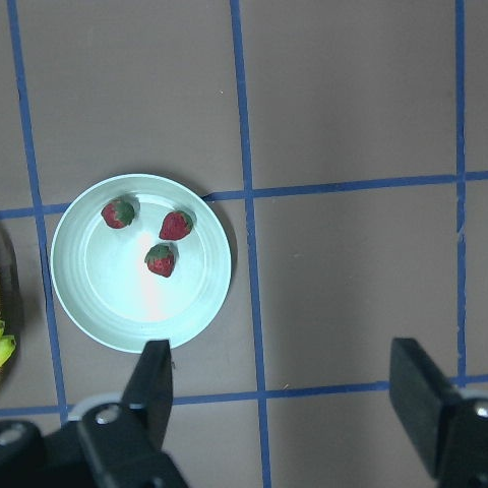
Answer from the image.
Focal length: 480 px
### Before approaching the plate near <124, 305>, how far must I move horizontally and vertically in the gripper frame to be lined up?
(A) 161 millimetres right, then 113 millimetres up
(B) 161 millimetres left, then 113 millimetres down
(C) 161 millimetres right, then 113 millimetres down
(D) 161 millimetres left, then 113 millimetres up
B

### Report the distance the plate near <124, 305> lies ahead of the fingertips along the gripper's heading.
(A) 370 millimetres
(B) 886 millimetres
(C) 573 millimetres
A

